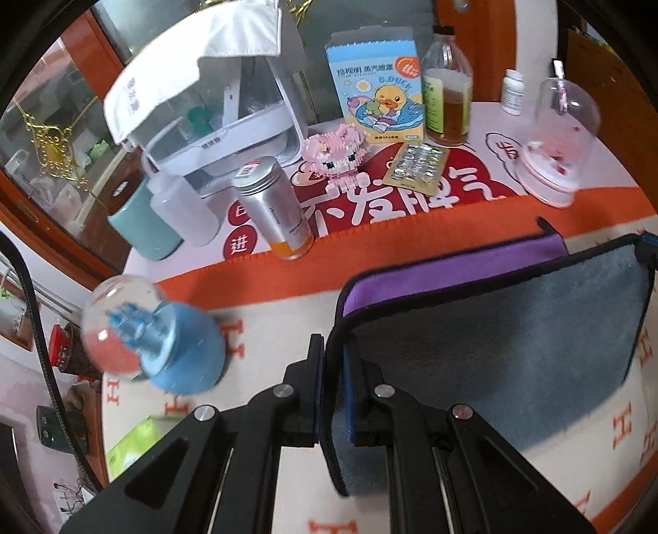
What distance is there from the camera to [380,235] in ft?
0.91

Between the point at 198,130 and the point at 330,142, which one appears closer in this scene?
the point at 330,142

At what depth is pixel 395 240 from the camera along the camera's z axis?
0.27 metres

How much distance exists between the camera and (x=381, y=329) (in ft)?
0.41

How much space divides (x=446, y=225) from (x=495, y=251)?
0.212ft

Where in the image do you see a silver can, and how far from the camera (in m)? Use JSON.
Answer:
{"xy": [276, 210], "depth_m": 0.229}

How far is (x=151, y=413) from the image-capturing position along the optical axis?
23.9 cm

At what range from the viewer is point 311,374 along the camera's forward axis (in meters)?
0.09

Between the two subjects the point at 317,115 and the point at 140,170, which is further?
the point at 317,115

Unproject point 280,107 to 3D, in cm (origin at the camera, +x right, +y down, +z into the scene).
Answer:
(-6.3, -23.3, 28.3)

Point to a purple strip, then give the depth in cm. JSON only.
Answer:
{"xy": [452, 271], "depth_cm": 22.8}

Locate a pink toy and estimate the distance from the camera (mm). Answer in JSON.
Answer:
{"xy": [337, 152], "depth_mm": 274}

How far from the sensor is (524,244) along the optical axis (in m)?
0.21

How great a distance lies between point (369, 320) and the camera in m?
0.12

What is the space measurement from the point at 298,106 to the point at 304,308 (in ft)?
0.96

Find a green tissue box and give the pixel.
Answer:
[136,444]

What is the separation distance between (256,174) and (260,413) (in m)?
0.20

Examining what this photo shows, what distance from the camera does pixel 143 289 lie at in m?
0.17

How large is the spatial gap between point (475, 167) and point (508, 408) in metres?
0.32

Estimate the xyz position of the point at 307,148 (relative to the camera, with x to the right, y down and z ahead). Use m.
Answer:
(-0.023, -0.156, 0.275)

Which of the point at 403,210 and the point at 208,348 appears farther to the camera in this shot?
the point at 403,210

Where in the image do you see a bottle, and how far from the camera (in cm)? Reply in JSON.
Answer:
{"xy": [448, 95], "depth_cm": 24.6}

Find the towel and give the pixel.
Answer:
(494, 341)
